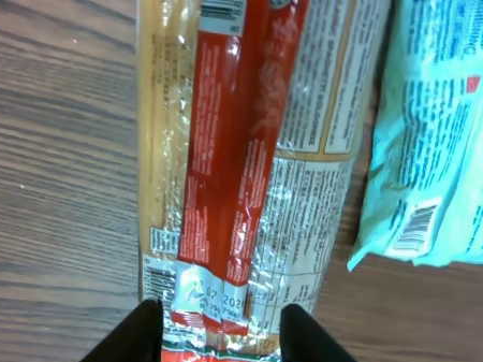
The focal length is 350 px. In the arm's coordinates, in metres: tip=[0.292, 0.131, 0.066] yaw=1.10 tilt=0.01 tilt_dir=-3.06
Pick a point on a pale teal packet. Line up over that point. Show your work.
Pale teal packet: pixel (472, 118)
Spot straight below the gripper: (223, 254)
Offset right in the image ~ 0.086 m
Offset up in the image ~ 0.046 m
Image right, in the arm's axes = (cos(yaw), sin(yaw)) = (cos(1.10), sin(1.10)) = (0.454, 0.891)
Image up, in the arm's axes = (-sin(yaw), cos(yaw)) = (-0.891, 0.454)
Move = offset right * image right + offset up * image up = 0.086 * (0.454, 0.891) + 0.046 * (-0.891, 0.454) = (-0.002, 0.098) m
Target = tip + move = (0.292, 0.131) + (-0.002, 0.098) = (0.290, 0.229) m
Length of the move = sqrt((-0.002)**2 + 0.098**2) = 0.098 m
Lined up to begin with (within 0.02 m)? 0.098 >= 0.02, so no
